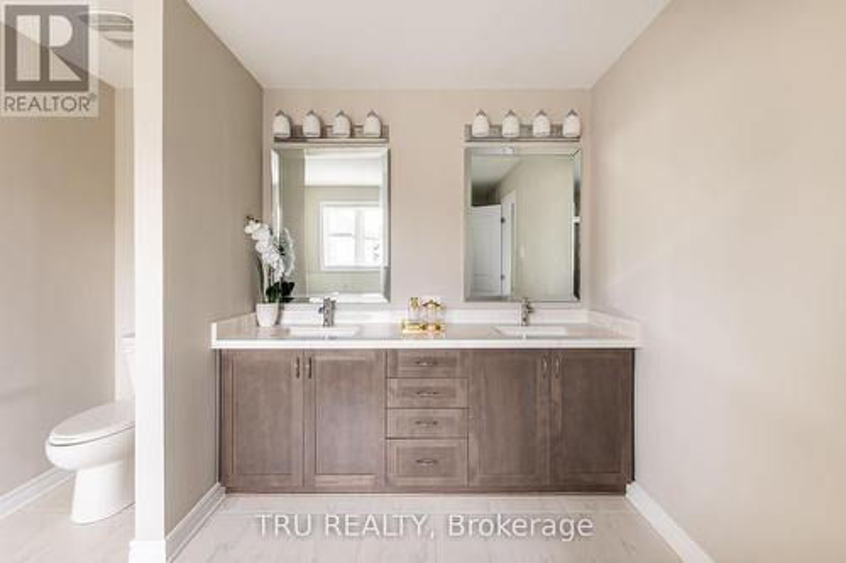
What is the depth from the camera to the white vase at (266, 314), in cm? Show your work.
Edges: (267, 302), (267, 327)
Actual size across the line of sight ≈ 15.6 cm
Size in the image = 327 - 302 = 25 px
Focal length ≈ 450 px
Depth = focal length · actual size / size in the image = 450 · 15.6 / 25 = 280.8 cm
